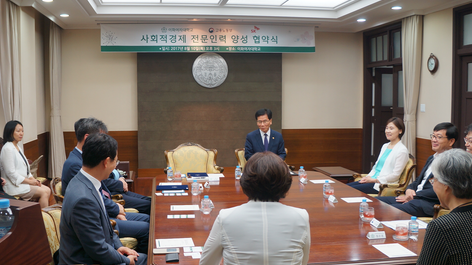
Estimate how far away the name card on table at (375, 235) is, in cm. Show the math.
Edge pixels: (366, 235), (385, 234)
Actual size: about 11.8 cm
Apparent size = sqrt((385 - 366)^2 + (235 - 234)^2) = 19 px
Focal length: about 390 px
Depth = focal length * actual size / apparent size = 390 * 11.8 / 19 = 242.2 cm
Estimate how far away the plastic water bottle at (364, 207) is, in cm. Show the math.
Edge pixels: (367, 199), (359, 217)
Actual size: about 13.8 cm
Apparent size = sqrt((367 - 359)^2 + (217 - 199)^2) = 20 px
Depth = focal length * actual size / apparent size = 390 * 13.8 / 20 = 269.1 cm
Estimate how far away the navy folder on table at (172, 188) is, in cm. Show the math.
Edge pixels: (156, 187), (188, 187)
Actual size: about 31.4 cm
Apparent size = 188 - 156 = 32 px
Depth = focal length * actual size / apparent size = 390 * 31.4 / 32 = 382.7 cm
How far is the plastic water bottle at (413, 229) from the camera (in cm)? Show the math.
Edge pixels: (413, 216), (413, 240)
Actual size: about 15.2 cm
Apparent size = 240 - 216 = 24 px
Depth = focal length * actual size / apparent size = 390 * 15.2 / 24 = 247.0 cm
